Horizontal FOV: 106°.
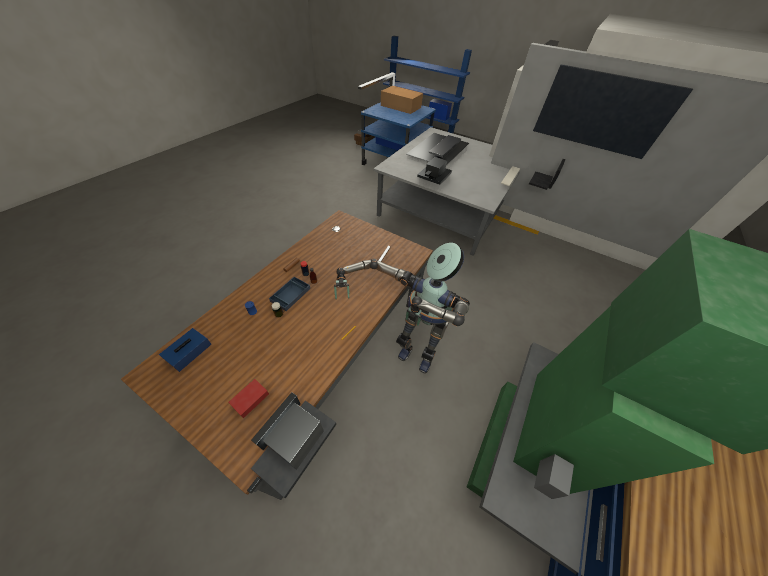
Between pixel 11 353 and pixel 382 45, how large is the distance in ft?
27.481

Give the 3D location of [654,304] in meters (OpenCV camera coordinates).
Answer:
(1.095, 0.067, 1.177)

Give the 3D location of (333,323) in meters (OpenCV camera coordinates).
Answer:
(-0.405, 0.285, 2.335)

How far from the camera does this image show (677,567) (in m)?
1.411

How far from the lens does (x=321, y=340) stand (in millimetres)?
2229

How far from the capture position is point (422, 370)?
3.053 m

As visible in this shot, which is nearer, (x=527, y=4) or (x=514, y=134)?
(x=514, y=134)

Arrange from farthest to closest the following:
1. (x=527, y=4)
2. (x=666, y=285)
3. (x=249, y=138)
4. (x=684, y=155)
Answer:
(x=249, y=138)
(x=527, y=4)
(x=684, y=155)
(x=666, y=285)

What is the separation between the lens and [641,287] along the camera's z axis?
134.4 centimetres

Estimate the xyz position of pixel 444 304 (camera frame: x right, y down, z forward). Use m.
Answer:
(0.449, 0.122, 2.158)

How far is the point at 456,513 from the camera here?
2311mm

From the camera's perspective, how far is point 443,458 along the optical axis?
255.8cm

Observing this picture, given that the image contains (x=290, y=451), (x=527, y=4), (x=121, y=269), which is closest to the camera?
(x=290, y=451)

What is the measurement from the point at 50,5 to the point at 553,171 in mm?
7306

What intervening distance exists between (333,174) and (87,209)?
3.929 m

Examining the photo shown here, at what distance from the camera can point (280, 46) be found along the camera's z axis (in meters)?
7.005

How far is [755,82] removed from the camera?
274.6 cm

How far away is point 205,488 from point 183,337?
1.277 meters

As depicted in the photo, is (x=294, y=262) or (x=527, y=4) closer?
(x=294, y=262)

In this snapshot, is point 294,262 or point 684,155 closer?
point 294,262

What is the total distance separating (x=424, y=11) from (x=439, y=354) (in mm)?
7066

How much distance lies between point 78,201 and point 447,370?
621.3 centimetres

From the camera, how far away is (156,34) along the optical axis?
5026 mm
